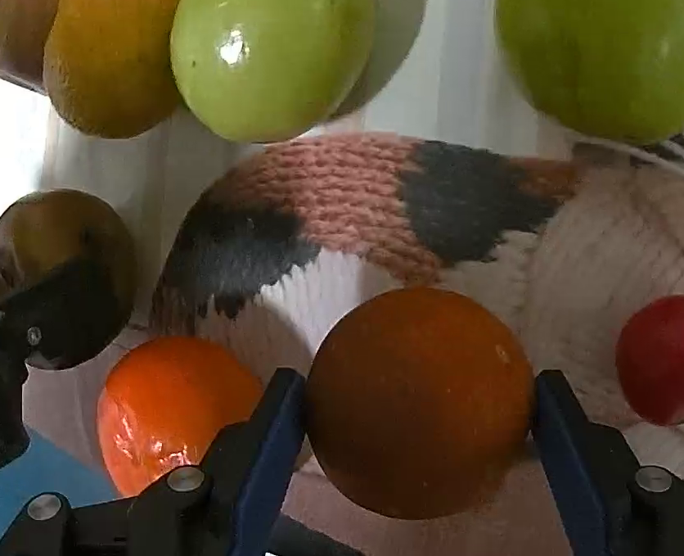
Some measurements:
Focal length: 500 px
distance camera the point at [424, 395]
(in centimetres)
9.6 cm

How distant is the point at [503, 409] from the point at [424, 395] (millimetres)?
18 mm

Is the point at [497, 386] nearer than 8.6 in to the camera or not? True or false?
true

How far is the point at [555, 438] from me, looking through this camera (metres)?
0.089 m

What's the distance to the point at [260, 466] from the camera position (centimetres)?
8.3 cm

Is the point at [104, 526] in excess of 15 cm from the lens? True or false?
false

